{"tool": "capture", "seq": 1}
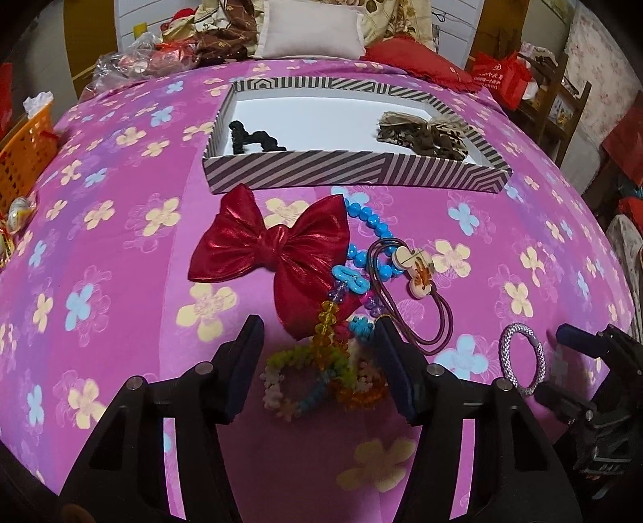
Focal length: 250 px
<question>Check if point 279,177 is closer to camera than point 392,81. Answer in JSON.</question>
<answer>{"answer": true}</answer>
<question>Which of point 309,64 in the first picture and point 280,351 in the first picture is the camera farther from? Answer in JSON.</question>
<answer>{"answer": "point 309,64 in the first picture"}</answer>
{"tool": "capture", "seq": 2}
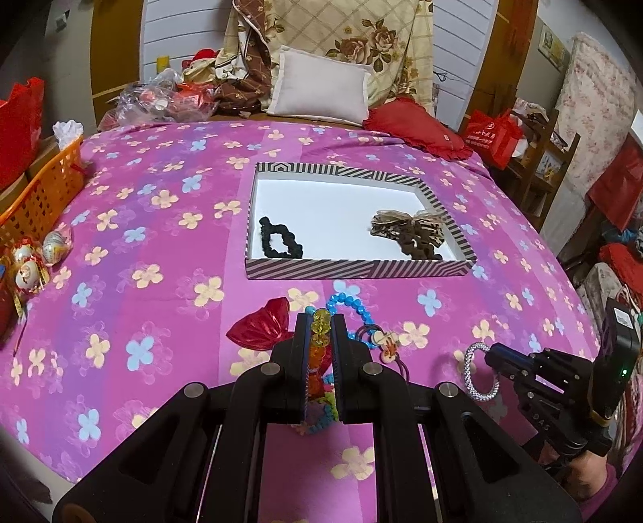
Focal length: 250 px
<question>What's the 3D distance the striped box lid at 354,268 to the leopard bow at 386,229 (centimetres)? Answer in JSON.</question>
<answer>{"answer_cm": 11.7}</answer>
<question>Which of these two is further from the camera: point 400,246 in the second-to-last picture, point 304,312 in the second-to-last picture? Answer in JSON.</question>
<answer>{"answer": "point 400,246 in the second-to-last picture"}</answer>
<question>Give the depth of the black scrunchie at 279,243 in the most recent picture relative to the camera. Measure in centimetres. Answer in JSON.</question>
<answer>{"answer_cm": 32.7}</answer>
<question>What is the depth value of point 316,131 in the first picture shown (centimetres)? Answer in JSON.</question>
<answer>{"answer_cm": 26.1}</answer>
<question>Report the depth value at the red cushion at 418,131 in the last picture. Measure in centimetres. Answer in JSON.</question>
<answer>{"answer_cm": 74.1}</answer>
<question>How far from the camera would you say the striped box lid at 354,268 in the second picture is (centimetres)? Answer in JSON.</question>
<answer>{"answer_cm": 29.0}</answer>
